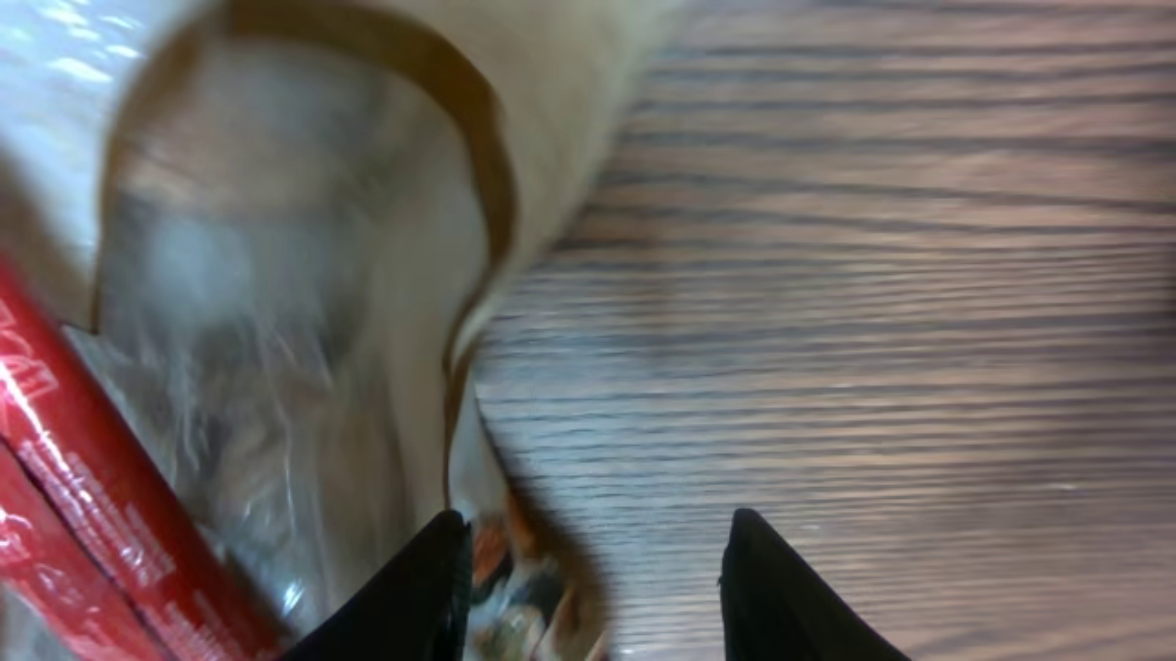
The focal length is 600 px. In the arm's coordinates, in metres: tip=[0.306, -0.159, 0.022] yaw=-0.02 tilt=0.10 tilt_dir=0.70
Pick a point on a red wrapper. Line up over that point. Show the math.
Red wrapper: at (70, 441)
Where the gripper would land: (574, 439)
Error right in the image ≈ -0.071 m
Error up in the image ≈ 0.021 m
Image right, in the arm's axes = (cos(yaw), sin(yaw)) = (cos(-0.02), sin(-0.02)) = (1.000, -0.020)
Image up, in the arm's axes = (-sin(yaw), cos(yaw)) = (0.020, 1.000)
Move = error right * image right + error up * image up = -0.071 * (1.000, -0.020) + 0.021 * (0.020, 1.000) = (-0.071, 0.022) m
New position = tip + move = (0.306, -0.159) + (-0.071, 0.022) = (0.235, -0.137) m
Distance to move = sqrt((-0.071)^2 + 0.022^2) = 0.074 m
Lined up to begin with (within 0.02 m)? 0.074 >= 0.02, so no
